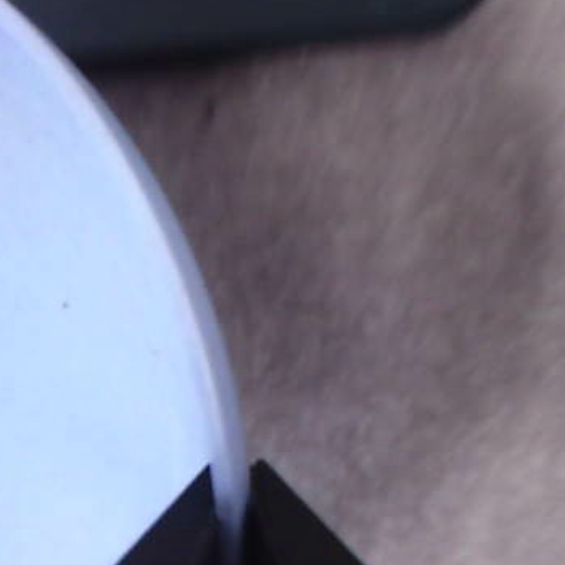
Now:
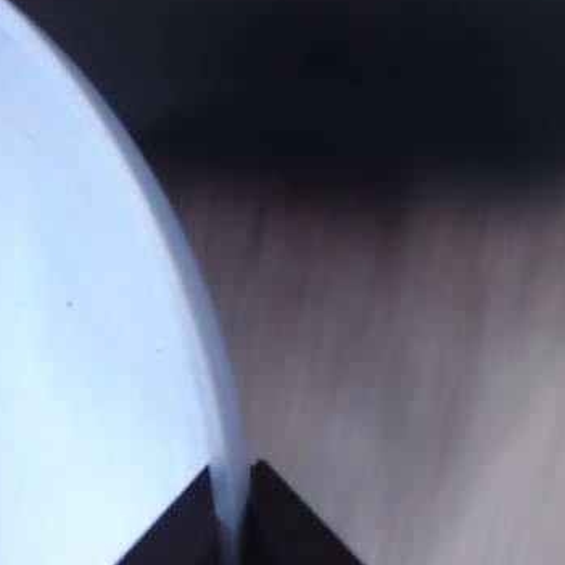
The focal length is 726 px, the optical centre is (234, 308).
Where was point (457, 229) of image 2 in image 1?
[373, 40]
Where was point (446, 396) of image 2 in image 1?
[371, 175]
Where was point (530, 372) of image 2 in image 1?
[435, 139]
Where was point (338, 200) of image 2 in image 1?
[279, 35]
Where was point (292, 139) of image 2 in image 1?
out of view
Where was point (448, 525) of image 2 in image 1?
[378, 282]
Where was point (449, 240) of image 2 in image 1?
[367, 50]
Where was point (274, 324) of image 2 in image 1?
[228, 150]
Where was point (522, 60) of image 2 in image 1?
out of view
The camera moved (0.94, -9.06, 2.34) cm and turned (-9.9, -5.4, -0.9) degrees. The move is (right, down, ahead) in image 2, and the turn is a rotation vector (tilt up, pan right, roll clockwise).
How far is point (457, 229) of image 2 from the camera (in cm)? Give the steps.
Same point in image 1: (373, 40)
Lens distortion: small
Without the rotation = (373, 40) rotated by (9.9, 5.4, 0.9) degrees = (467, -120)
Shift in y = -120 - 229 = -349 px
Pixels from centre = -120 - 308 = -428 px
Depth = (focal length · move down - pixels from centre · move ahead) / shift = (726 · (-9.06) - (-428) · 2.34) / (-349) = (-6577.56 - (-1001.52)) / (-349) = -5576.04 / (-349) = 16.0 cm
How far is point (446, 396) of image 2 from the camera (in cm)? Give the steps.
Same point in image 1: (371, 175)
Lens distortion: small
Without the rotation = (371, 175) rotated by (9.9, 5.4, 0.9) degrees = (455, 38)
Shift in y = 38 - 396 = -358 px
Pixels from centre = 38 - 308 = -270 px
Depth = (focal length · move down - pixels from centre · move ahead) / shift = (726 · (-9.06) - (-270) · 2.34) / (-358) = (-6577.56 - (-631.8)) / (-358) = -5945.76 / (-358) = 16.6 cm
